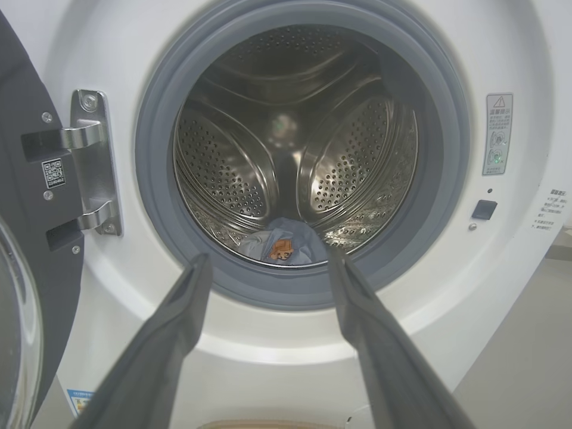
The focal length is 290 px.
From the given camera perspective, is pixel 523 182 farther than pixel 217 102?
No

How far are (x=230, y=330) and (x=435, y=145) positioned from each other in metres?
0.325

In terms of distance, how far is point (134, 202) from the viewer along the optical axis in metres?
0.293

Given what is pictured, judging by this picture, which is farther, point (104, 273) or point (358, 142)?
point (358, 142)

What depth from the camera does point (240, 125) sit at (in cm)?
61.2

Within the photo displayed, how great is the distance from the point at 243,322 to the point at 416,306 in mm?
228

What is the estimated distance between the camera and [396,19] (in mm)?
244

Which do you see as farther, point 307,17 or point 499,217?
point 499,217

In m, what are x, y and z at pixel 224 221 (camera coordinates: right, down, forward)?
(-0.141, 0.017, 0.667)

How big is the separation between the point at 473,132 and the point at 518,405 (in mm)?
696

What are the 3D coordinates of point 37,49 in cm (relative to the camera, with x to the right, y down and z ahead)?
(-18.8, -12.6, 21.4)

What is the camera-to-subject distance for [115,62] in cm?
24.0

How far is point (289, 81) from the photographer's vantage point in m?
0.585

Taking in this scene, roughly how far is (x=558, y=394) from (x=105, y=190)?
40.31 inches

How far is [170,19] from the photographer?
0.231 m

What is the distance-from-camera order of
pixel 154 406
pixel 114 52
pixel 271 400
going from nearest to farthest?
pixel 154 406, pixel 114 52, pixel 271 400

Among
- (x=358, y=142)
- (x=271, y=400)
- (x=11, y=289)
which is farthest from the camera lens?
(x=358, y=142)

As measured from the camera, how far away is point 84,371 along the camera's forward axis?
363 mm

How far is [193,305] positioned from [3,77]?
0.655ft

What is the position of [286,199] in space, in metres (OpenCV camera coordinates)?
(0.002, -0.033, 0.690)

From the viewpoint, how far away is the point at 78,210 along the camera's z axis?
245 mm

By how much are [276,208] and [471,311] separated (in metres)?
0.441

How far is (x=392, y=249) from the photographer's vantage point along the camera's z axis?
1.174ft
